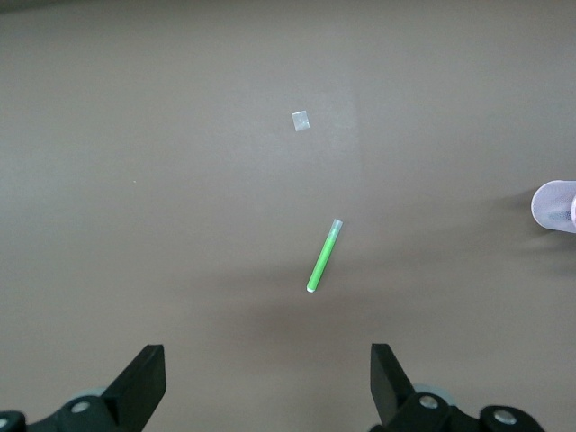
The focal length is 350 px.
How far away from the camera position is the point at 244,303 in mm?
612

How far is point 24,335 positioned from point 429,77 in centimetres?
84.4

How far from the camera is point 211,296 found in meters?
0.613

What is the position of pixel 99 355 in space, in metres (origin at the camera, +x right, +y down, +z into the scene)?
(-0.351, 0.248, 0.633)

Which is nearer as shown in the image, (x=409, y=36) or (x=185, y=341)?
(x=409, y=36)

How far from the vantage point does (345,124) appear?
1.885 ft

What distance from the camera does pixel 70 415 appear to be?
9.9 centimetres

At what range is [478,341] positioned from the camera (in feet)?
1.971

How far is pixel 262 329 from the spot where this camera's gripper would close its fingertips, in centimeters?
47.2

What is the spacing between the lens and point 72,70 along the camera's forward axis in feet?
1.919

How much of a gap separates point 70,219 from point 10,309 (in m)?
0.207

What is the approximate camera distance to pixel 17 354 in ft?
2.101

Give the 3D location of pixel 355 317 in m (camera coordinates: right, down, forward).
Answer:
(0.113, 0.169, 0.606)

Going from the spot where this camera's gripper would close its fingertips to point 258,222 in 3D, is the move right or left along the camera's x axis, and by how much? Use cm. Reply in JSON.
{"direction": "left", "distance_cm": 4.4}

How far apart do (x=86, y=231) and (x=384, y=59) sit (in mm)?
586

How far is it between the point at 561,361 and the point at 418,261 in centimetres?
30.5

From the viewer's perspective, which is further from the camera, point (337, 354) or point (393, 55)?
point (337, 354)

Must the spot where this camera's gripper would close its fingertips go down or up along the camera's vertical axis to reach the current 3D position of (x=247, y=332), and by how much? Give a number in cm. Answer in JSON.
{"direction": "down", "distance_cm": 13.7}

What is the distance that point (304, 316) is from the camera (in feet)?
2.000

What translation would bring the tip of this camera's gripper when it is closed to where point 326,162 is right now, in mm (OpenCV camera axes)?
(69, -158, 418)

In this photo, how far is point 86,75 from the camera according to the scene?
58.5 centimetres

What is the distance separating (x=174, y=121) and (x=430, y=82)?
0.428 meters

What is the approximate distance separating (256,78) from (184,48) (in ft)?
0.427

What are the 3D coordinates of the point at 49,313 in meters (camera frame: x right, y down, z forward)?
(-0.441, 0.171, 0.630)
